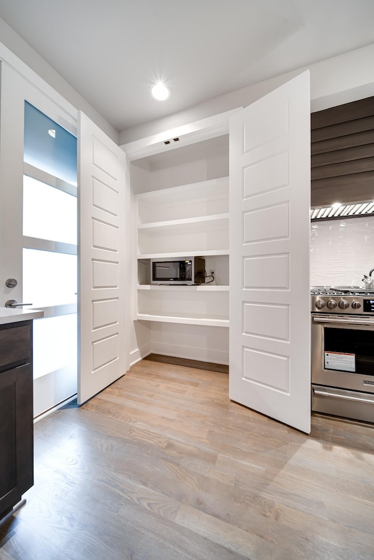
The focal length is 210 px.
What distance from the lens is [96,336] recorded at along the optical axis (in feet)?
6.23

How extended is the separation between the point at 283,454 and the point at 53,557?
3.92 ft

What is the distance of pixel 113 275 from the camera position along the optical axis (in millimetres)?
2121

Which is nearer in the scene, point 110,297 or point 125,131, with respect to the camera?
point 110,297

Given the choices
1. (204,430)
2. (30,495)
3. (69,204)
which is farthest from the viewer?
(69,204)

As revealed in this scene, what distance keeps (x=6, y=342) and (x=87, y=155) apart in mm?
1645

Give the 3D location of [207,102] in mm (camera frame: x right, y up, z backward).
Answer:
(197, 1737, -2055)

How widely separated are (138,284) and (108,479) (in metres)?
1.79

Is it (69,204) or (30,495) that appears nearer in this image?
(30,495)

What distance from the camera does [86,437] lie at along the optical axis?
1.41 m

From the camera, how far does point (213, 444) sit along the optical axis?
1.35 m

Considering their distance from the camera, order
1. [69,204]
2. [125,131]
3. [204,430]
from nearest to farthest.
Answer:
1. [204,430]
2. [69,204]
3. [125,131]

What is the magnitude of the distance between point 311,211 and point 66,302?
95.1 inches

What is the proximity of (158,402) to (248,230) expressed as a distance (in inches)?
64.9

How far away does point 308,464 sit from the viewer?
1.21 metres

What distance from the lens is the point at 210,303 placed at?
2666mm

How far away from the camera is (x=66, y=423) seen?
5.10 feet

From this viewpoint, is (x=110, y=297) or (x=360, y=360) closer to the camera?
(x=360, y=360)

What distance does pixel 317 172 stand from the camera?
1.83 m

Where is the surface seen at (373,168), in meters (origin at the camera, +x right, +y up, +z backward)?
(1.48, 0.89, -1.67)

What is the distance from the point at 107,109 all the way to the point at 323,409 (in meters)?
3.42

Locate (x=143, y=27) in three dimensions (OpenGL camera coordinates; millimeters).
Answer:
(-303, 1761, -1458)

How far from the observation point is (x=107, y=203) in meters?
2.05
